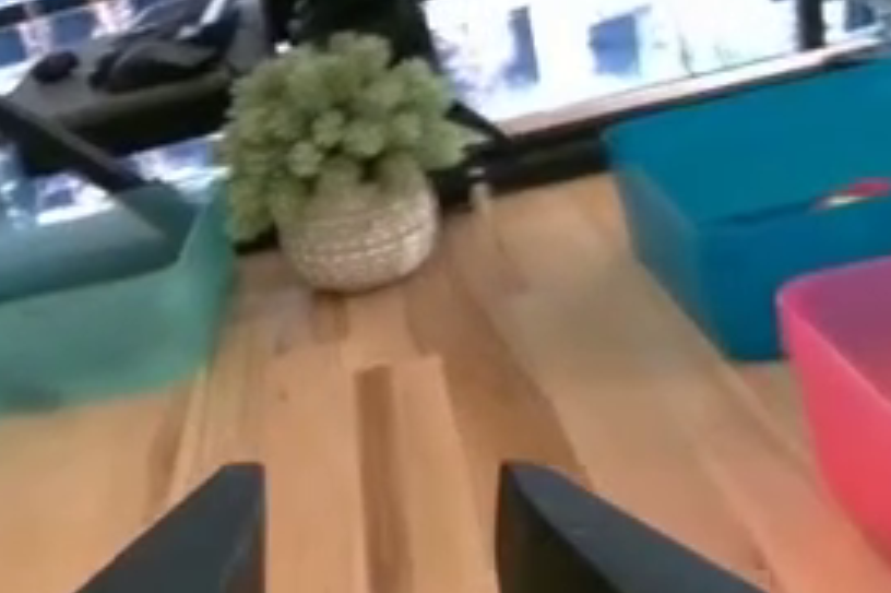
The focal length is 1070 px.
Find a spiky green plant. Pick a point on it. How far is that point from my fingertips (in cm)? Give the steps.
Where the fingertips would meet: at (395, 504), depth ~ 10.9 cm
Spiky green plant: at (342, 126), depth ~ 58.4 cm
Forward = object depth - fingertip depth = 58.4 - 10.9 = 47.5 cm
Right of the fingertips ~ 1.7 cm
Down from the fingertips ~ -12.7 cm
Total distance = sqrt(forward**2 + right**2 + down**2) = sqrt(47.5**2 + 1.7**2 + (-12.7)**2) = 49.2 cm
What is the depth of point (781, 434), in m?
0.41
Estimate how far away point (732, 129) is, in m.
0.59
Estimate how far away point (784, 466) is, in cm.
38.8
